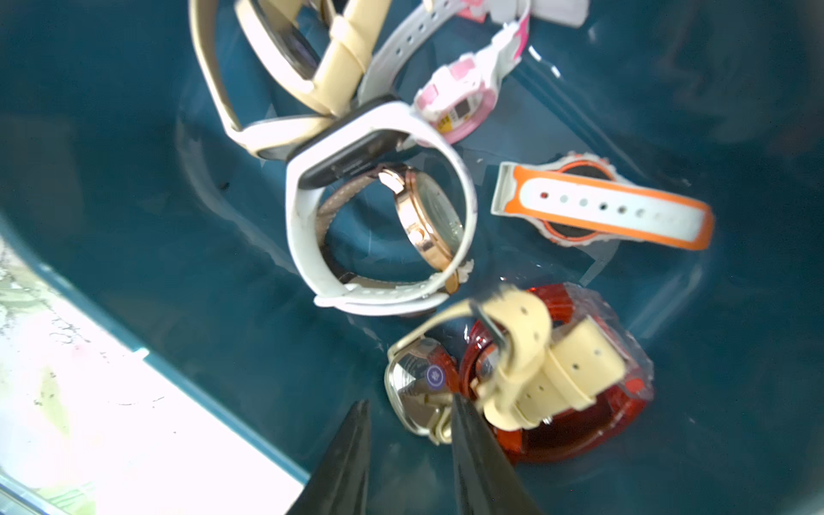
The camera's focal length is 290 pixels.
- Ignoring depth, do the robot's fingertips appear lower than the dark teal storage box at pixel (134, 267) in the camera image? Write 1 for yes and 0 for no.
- 1
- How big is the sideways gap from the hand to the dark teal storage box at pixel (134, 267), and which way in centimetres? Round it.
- left by 10 cm
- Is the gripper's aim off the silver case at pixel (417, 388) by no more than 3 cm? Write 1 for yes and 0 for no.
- 1
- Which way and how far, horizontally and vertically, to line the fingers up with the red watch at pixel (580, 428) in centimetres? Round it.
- right by 7 cm / down by 3 cm
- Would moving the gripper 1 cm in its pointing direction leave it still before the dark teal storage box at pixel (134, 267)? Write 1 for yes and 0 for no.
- 1
